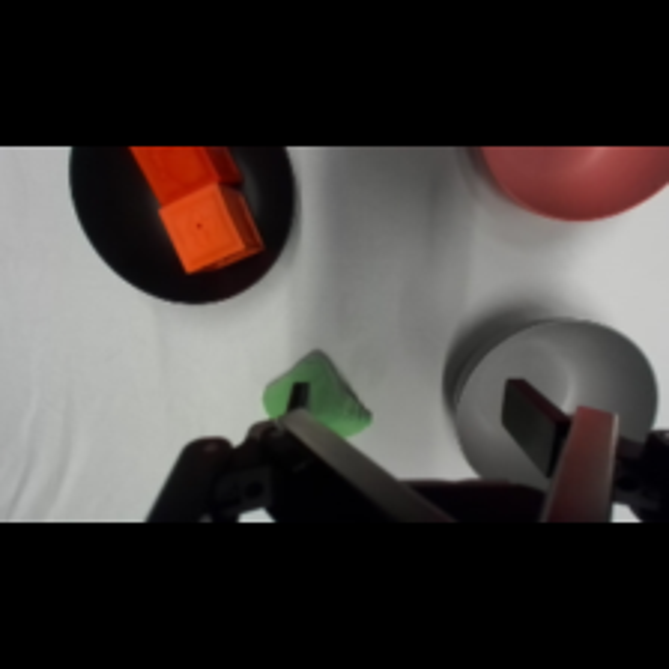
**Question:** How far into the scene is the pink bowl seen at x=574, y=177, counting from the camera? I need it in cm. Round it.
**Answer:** around 32 centimeters

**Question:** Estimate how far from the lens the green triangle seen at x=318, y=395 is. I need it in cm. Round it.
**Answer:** around 35 centimeters

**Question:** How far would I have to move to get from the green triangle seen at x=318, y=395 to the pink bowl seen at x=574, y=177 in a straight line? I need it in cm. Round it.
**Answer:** around 31 centimeters

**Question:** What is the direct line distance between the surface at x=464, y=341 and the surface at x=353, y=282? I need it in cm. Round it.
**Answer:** around 13 centimeters

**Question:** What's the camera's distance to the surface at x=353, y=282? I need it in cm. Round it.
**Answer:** around 35 centimeters

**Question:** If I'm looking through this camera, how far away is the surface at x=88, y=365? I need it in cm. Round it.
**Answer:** around 38 centimeters

